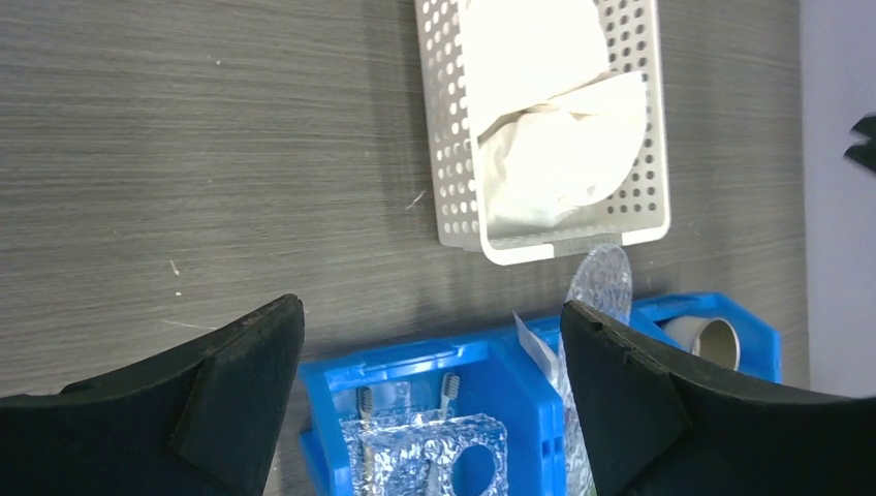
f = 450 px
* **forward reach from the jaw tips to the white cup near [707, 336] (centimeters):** 14.3
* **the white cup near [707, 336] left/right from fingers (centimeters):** 27.9 to the right
